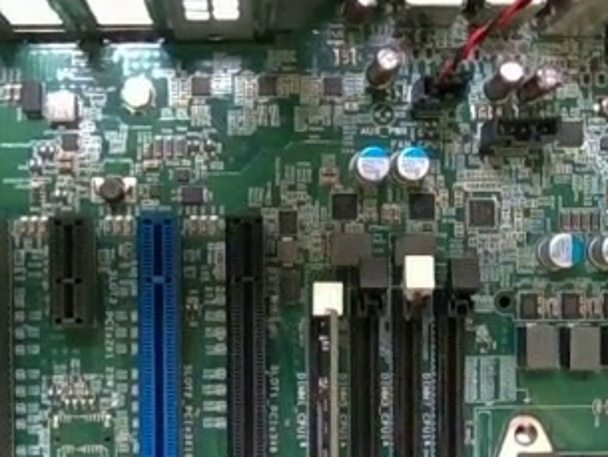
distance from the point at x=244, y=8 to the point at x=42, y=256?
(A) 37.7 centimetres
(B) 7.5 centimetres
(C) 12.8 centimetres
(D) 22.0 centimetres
(B) 7.5 centimetres

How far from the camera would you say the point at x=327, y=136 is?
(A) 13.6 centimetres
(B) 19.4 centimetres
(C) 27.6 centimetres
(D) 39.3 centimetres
(B) 19.4 centimetres

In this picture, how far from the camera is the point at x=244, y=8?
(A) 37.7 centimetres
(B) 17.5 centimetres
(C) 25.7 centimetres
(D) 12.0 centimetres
(B) 17.5 centimetres

